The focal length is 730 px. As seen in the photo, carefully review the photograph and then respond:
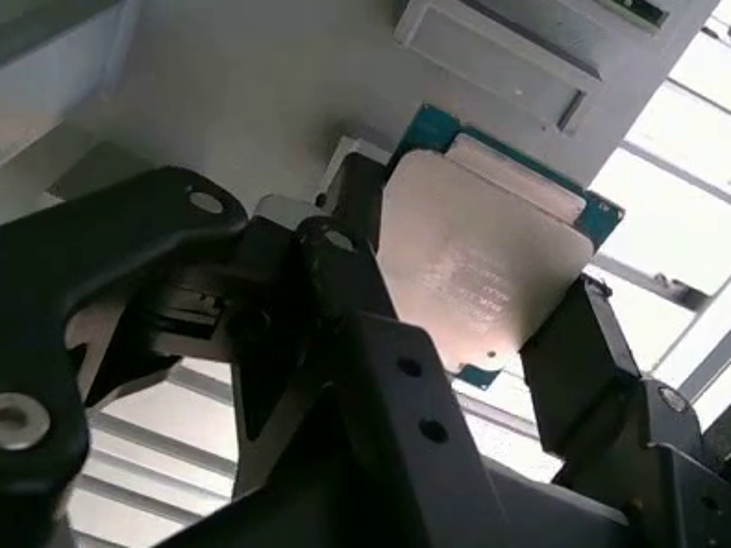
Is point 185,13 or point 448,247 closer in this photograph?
point 448,247

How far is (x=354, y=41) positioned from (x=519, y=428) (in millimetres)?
164

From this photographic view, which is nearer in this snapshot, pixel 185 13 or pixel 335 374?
pixel 335 374

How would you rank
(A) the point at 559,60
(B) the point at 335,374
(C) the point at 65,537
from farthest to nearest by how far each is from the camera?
(A) the point at 559,60 → (B) the point at 335,374 → (C) the point at 65,537

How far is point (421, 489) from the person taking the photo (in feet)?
0.226

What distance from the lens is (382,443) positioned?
0.074 m

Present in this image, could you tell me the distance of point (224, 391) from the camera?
0.295m

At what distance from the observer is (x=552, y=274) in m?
0.142

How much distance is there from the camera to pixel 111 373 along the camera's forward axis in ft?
0.330

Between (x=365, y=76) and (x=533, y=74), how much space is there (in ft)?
0.161

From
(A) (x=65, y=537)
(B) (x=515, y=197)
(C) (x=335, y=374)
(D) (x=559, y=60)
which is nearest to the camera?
(A) (x=65, y=537)

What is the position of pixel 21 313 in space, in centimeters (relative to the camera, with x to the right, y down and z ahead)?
(-3.4, 0.4, 7.5)

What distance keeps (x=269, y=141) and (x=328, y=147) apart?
0.060 ft

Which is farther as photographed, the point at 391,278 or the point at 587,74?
the point at 587,74

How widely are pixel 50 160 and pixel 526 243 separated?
0.557ft

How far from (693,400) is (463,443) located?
8.95 inches

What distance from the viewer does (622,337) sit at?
0.132 m

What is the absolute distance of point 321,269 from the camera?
101mm

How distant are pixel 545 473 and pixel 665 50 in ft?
0.584

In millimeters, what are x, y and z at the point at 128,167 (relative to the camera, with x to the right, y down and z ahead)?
(-73, -33, 234)

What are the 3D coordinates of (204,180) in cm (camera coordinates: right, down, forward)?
(-2.4, -1.4, 11.2)

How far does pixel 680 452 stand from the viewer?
9.6 centimetres

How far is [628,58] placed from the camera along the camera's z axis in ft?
0.663
